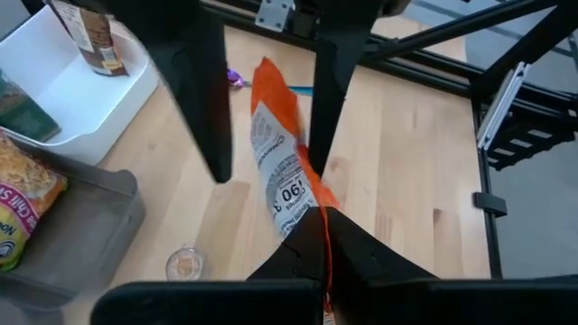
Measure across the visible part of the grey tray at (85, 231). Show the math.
True span ≈ 14.9 cm
Edges: (63, 305), (84, 164)
Span in the image = √((84 − 63)² + (305 − 164)²) = 143 px
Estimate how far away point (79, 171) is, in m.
0.342
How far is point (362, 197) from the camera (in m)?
0.435
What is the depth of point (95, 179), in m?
0.350
